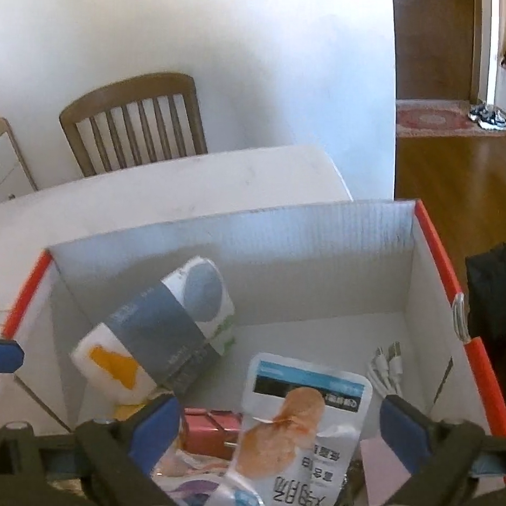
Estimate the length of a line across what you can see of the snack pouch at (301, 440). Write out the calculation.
Physical size ≈ 6.1 cm
Edges: (241, 426), (353, 453)
Size in pixels = √((353 - 241)² + (453 - 426)²) = 115 px
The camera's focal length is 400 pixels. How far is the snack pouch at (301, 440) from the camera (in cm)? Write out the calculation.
Depth = focal length · physical size / size in pixels = 400 · 6.1 / 115 = 21.2 cm
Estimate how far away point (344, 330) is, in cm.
31.5
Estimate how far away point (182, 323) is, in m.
0.250
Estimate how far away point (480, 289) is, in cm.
58.0
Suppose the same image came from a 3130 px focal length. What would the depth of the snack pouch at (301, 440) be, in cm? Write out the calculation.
Depth = focal length · physical size / size in pixels = 3130 · 6.1 / 115 = 166.0 cm
